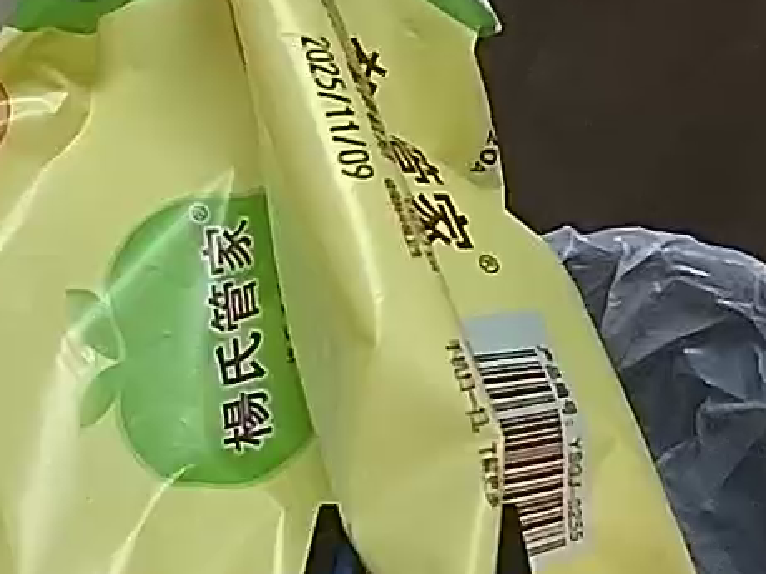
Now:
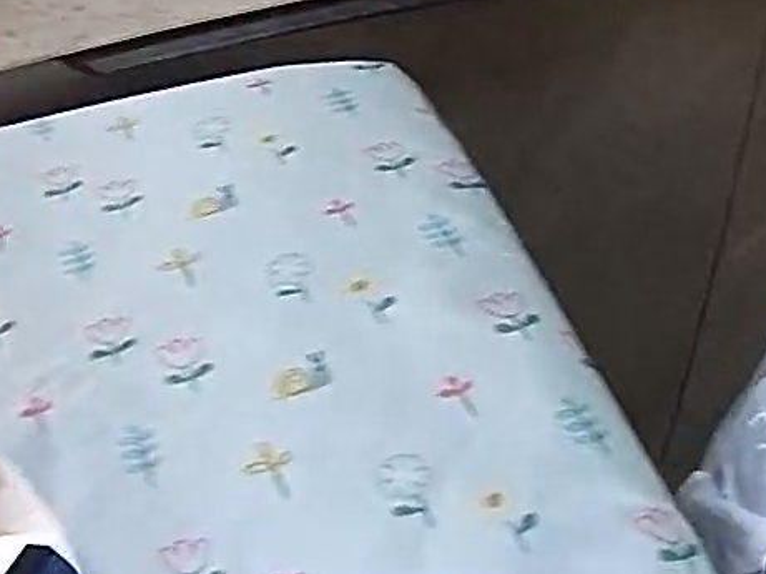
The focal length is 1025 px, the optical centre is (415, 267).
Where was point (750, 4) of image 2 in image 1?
hidden
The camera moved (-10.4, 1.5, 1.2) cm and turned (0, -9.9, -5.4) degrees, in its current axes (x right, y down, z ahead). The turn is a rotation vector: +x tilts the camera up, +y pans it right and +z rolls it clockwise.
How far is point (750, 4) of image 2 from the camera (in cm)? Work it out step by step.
Same point in image 1: hidden, so can't triangulate
Depth ≈ 56.4 cm
